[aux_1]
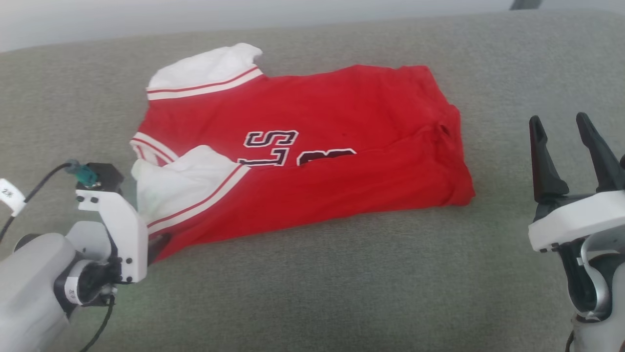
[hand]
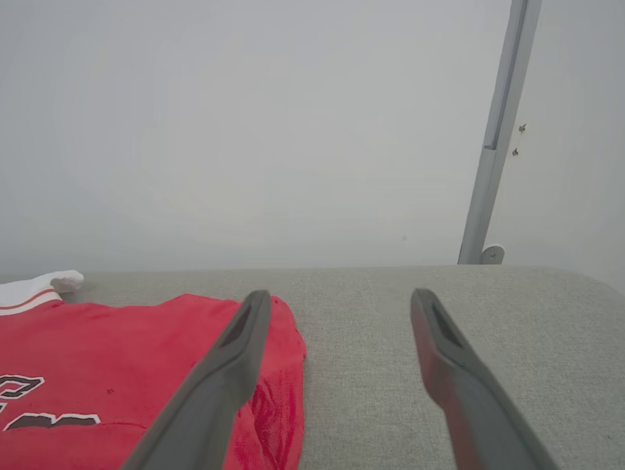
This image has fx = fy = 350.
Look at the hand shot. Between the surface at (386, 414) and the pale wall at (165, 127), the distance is 49.3 centimeters.
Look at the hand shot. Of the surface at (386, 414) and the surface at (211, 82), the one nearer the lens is the surface at (386, 414).
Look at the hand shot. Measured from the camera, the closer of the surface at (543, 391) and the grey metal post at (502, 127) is the surface at (543, 391).
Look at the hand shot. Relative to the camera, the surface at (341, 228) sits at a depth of 60.8 centimeters.
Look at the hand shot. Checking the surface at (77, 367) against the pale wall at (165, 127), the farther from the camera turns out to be the pale wall at (165, 127).
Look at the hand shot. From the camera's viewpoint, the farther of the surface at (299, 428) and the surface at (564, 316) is the surface at (564, 316).
